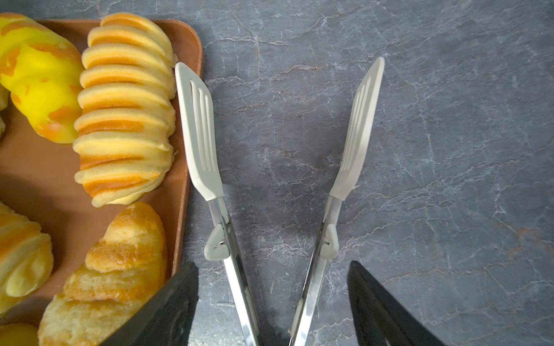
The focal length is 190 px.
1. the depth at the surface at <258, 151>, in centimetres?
17.0 centimetres
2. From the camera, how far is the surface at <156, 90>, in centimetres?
15.3 centimetres
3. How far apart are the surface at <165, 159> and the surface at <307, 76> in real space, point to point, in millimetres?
140 millimetres
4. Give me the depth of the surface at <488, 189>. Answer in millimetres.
155 millimetres
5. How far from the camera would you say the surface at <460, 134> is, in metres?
0.163 metres
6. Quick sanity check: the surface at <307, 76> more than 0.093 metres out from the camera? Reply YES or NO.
YES
